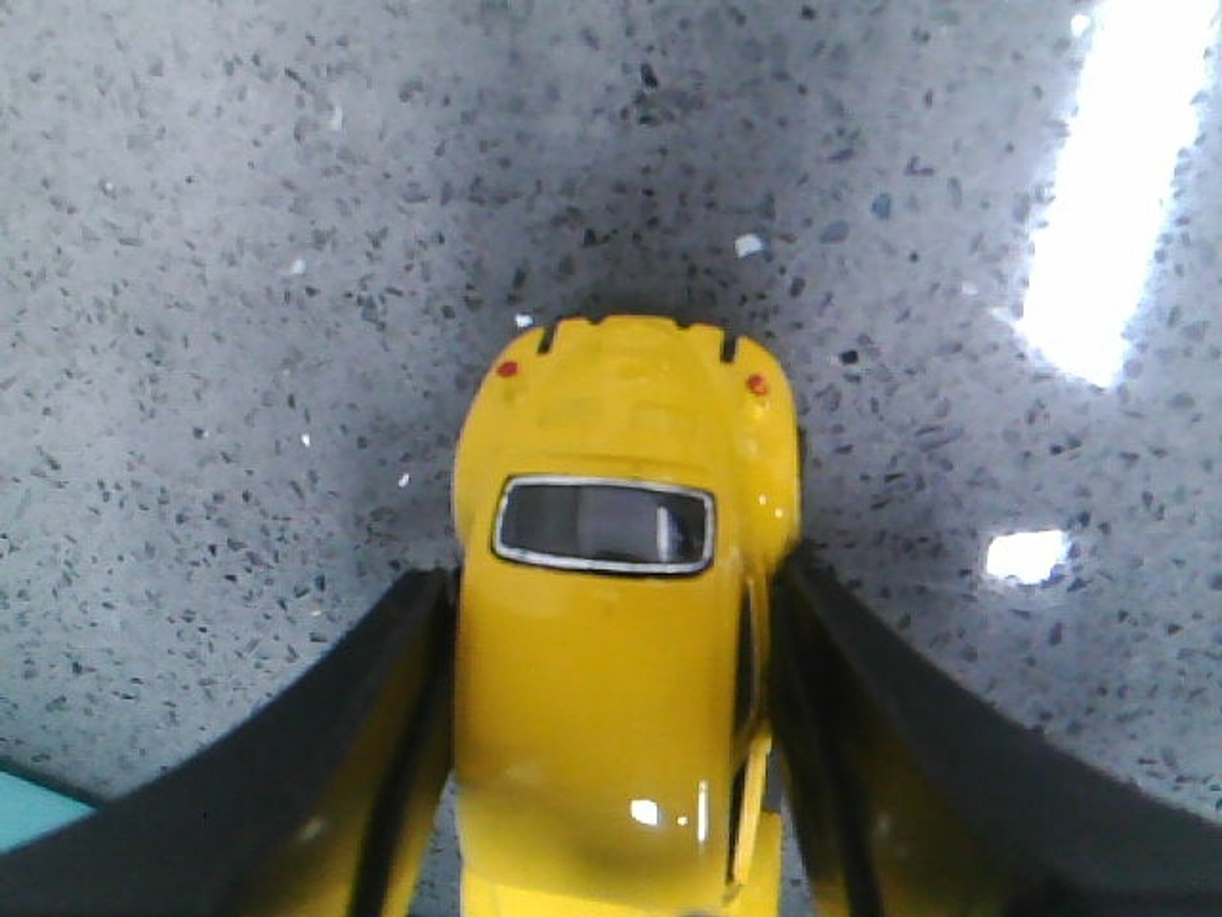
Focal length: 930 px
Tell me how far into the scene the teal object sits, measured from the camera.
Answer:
16.7 cm.
